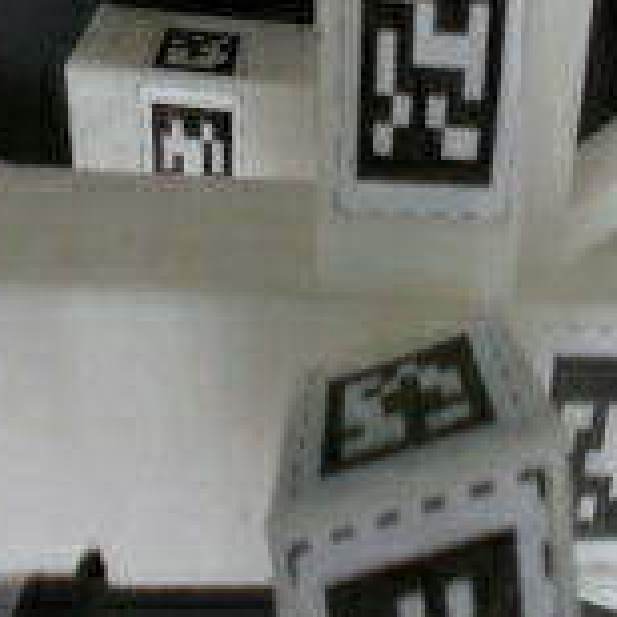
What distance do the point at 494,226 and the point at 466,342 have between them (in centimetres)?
1.3

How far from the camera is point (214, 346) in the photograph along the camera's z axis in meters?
0.09

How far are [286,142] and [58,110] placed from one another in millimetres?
69

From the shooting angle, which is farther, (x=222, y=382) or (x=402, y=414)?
(x=222, y=382)

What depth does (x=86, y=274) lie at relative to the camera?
0.09 m

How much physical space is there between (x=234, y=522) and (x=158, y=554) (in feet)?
0.04

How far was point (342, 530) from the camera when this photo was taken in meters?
0.06

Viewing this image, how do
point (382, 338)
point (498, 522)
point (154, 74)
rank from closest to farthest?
point (498, 522), point (382, 338), point (154, 74)

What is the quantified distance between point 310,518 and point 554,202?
0.05m

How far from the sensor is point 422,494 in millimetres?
61

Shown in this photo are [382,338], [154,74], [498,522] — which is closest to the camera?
[498,522]

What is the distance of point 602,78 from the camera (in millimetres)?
173

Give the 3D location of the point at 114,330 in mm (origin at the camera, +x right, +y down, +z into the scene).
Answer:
(-27, 2, 91)

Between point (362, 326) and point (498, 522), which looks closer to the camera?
point (498, 522)

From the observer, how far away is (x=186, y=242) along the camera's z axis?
9.8cm

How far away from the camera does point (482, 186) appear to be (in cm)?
8.7

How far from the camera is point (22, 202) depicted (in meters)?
0.10

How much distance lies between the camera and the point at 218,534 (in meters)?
0.10

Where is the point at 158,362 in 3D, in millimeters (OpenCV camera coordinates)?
(-21, 4, 92)

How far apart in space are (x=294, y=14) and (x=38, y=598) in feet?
0.41

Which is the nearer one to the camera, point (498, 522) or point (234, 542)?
point (498, 522)

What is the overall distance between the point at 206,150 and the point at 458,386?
0.308ft

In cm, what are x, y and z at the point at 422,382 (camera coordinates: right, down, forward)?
(1.4, 0.5, 7.6)
